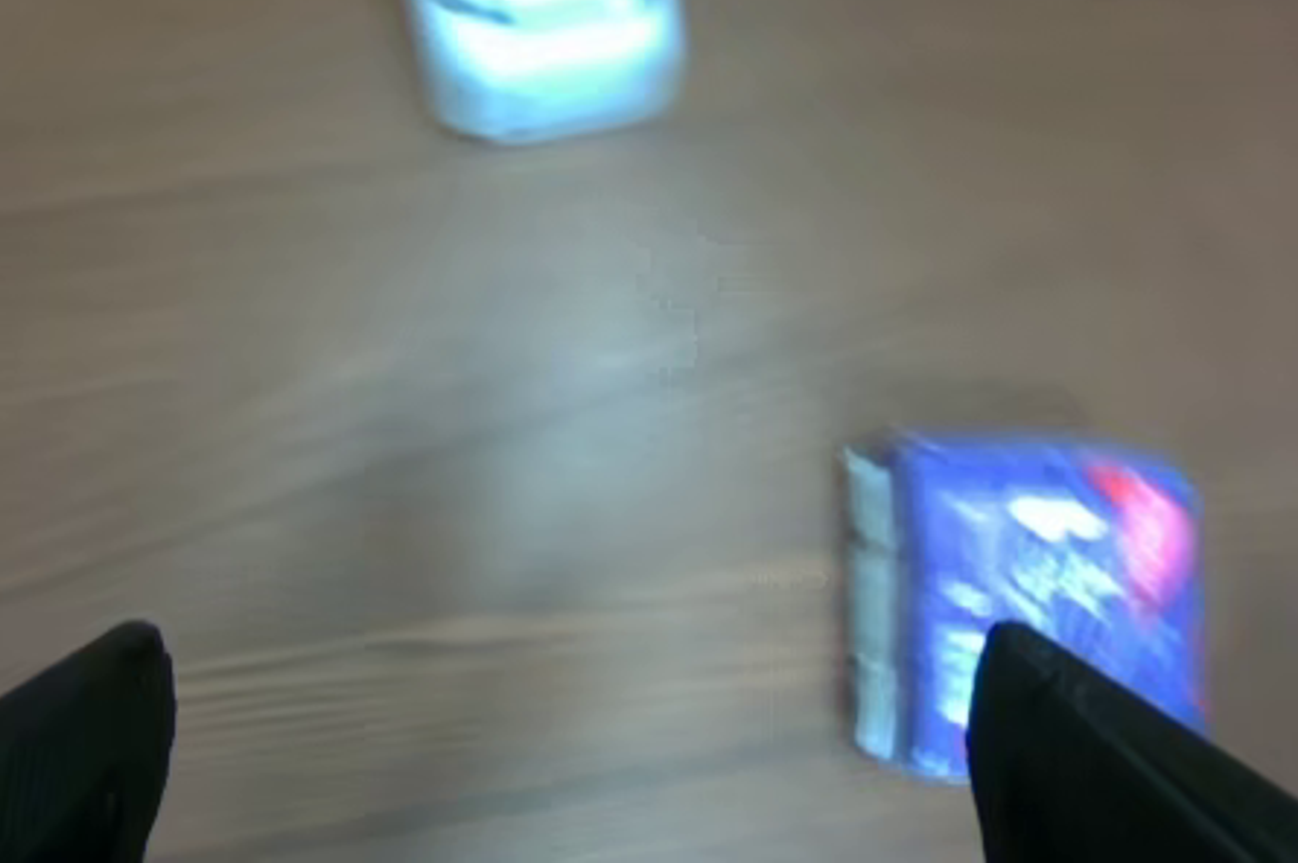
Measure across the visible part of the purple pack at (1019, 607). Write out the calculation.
Actual span ≈ 13.5 cm
Opposite edges: (852, 610), (1199, 604)
Span in pixels = √((1199 − 852)² + (610 − 604)²) = 347 px
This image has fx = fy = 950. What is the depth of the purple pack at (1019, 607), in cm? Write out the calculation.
Distance from the camera = focal length × actual span / span in pixels = 950 × 13.5 / 347 = 37.0 cm
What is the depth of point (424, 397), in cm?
42.3
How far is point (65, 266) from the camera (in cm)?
42.1
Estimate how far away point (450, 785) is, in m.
0.396
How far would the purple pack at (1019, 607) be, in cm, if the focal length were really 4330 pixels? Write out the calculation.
Distance from the camera = focal length × actual span / span in pixels = 4330 × 13.5 / 347 = 168.5 cm
